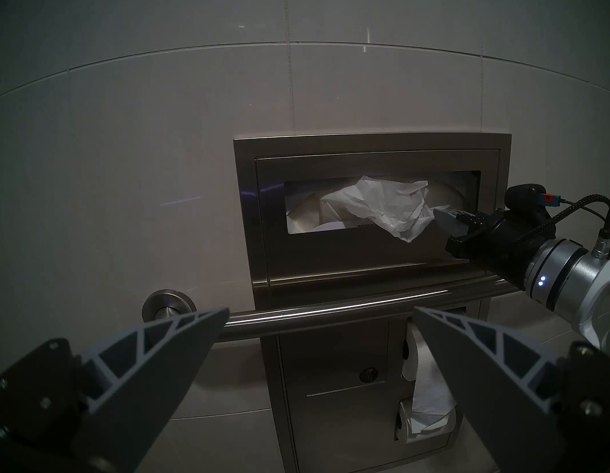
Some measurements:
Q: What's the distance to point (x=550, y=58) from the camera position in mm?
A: Approx. 380mm
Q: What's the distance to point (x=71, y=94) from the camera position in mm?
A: Approx. 314mm
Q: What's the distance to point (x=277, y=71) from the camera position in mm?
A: Approx. 346mm
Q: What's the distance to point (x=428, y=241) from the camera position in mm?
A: Approx. 443mm
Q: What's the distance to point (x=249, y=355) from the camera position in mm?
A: Approx. 459mm
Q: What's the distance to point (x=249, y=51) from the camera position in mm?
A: Approx. 334mm
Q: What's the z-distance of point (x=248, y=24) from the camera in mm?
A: Approx. 324mm
